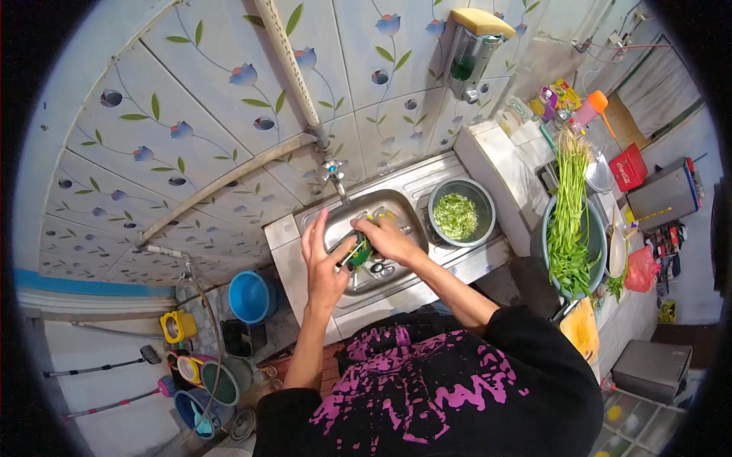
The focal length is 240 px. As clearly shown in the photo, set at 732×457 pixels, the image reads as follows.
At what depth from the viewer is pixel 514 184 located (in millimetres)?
645

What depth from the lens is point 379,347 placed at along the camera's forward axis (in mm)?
445

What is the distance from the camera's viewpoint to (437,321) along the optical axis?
1.692 feet

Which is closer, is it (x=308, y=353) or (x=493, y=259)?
(x=308, y=353)

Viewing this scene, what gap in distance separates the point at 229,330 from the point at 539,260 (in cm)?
169.2

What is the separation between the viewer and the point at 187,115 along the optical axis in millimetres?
257

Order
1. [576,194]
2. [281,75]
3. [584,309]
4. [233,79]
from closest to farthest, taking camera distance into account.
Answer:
[233,79], [281,75], [576,194], [584,309]

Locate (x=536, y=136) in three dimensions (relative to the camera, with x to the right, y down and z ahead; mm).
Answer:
(919, -566, 979)

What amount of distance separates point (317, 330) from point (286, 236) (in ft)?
1.658

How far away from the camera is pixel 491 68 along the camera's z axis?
0.433m

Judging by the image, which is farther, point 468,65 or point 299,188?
point 299,188

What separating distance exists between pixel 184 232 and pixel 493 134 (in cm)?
109.0

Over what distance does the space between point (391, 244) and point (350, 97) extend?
12.16 inches

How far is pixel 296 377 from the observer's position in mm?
377

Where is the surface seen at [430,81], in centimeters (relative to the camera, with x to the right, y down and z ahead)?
(13.7, -36.4, 44.6)

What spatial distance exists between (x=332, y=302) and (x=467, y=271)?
0.555 metres

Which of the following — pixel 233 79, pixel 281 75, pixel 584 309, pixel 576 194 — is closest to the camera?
pixel 233 79

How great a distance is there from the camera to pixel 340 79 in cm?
35.9

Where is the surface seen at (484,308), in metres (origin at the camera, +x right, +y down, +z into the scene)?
(0.192, 0.122, 0.355)

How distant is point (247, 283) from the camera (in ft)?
4.312

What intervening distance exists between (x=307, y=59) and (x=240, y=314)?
4.732ft

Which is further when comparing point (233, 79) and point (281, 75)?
point (281, 75)

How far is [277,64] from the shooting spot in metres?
0.259
